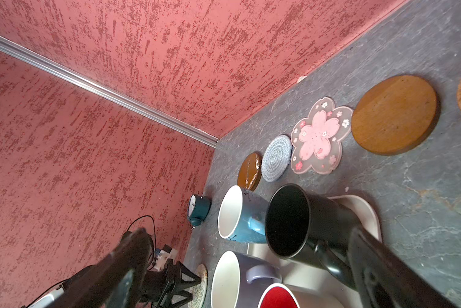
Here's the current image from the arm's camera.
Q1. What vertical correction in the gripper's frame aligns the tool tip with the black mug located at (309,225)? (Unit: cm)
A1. 9.7 cm down

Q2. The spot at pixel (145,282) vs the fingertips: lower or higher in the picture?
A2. lower

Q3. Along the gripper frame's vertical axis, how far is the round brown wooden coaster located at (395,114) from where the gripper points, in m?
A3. 0.025 m down

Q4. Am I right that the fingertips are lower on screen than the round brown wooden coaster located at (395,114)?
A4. yes

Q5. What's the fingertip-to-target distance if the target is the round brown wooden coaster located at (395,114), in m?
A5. 0.276 m

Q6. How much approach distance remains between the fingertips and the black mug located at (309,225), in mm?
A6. 87 mm

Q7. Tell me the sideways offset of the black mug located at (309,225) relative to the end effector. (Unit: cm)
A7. 6.5 cm to the right

